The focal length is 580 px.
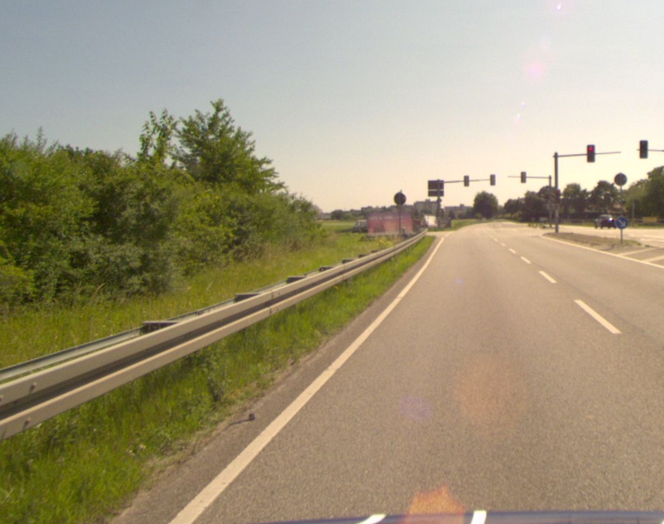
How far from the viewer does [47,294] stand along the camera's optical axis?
37.9 feet

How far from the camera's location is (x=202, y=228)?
1810 centimetres

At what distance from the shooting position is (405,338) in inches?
331

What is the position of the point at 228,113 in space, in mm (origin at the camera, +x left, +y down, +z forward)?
(3974, -6385, 26428)

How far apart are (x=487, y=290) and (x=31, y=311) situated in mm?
8532

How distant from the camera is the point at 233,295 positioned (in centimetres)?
1347

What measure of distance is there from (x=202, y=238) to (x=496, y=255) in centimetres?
1300

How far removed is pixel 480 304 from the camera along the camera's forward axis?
10.7 metres

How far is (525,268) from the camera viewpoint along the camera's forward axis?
1731 cm

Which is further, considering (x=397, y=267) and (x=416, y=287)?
(x=397, y=267)

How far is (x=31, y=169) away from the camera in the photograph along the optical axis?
1149cm

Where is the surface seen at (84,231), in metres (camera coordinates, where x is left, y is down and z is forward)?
(4.63, -0.65, 13.25)

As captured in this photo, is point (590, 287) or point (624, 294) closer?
point (624, 294)

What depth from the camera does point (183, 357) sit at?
5.53 m

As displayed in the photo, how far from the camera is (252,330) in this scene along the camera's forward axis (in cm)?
689

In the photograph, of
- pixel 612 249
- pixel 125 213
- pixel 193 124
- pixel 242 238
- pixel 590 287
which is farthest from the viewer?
pixel 193 124

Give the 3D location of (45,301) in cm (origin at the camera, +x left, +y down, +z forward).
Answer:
(442, 60, 1116)

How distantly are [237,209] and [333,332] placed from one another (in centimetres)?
1062

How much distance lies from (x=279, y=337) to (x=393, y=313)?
3245 mm

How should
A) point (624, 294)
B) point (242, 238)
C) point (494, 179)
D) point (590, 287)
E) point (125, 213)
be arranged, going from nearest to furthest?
point (624, 294) < point (590, 287) < point (125, 213) < point (242, 238) < point (494, 179)

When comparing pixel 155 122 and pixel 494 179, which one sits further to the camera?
pixel 494 179

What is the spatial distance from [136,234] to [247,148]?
14135 millimetres

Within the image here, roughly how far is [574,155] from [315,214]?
24749mm
